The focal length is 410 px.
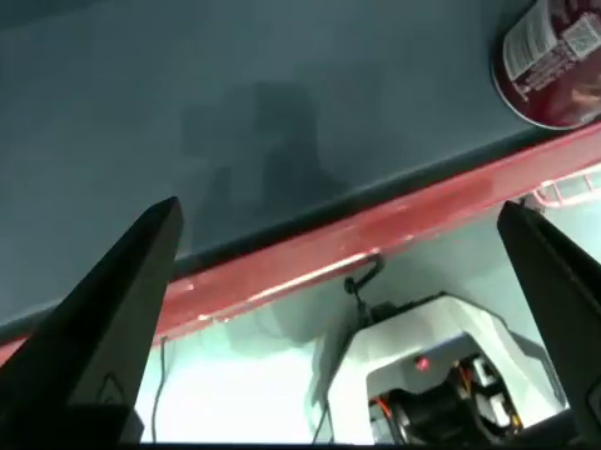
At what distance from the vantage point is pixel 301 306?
1.09m

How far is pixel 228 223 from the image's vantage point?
0.20m

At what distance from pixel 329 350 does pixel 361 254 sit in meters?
0.92

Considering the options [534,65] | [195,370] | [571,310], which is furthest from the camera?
[195,370]

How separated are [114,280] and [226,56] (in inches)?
6.10

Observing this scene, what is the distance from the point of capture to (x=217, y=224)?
197 millimetres

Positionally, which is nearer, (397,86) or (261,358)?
(397,86)

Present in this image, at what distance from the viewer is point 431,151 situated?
207 mm

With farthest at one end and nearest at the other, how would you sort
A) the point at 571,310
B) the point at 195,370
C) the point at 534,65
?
the point at 195,370
the point at 534,65
the point at 571,310

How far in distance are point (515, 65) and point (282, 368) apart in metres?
1.01

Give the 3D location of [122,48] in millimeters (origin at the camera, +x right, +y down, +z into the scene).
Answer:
(-91, -90, 211)

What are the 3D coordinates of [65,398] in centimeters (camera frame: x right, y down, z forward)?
(-3.8, 2.8, 6.6)

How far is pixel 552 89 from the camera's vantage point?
185 mm

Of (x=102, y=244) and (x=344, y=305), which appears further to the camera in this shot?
(x=344, y=305)

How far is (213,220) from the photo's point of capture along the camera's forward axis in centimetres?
19.7

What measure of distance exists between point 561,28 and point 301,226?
5.43 inches

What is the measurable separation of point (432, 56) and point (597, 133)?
0.327ft

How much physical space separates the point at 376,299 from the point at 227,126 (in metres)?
0.93

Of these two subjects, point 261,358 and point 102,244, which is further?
point 261,358

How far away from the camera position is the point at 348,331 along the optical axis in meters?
1.10

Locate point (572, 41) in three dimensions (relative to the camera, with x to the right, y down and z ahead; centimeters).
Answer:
(11.0, -7.4, 16.3)

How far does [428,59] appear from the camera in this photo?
0.709 feet

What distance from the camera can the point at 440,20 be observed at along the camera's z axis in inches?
8.67
